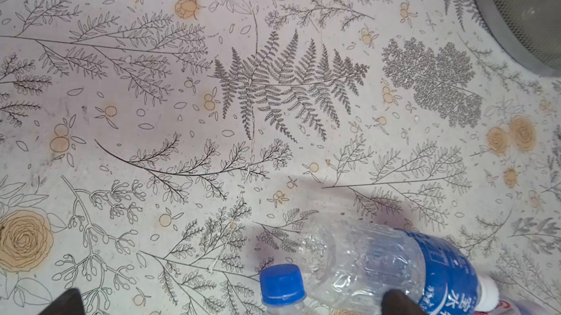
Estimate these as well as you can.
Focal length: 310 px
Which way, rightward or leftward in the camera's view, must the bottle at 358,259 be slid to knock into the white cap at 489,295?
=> rightward
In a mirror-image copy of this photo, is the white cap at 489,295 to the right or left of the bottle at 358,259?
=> left
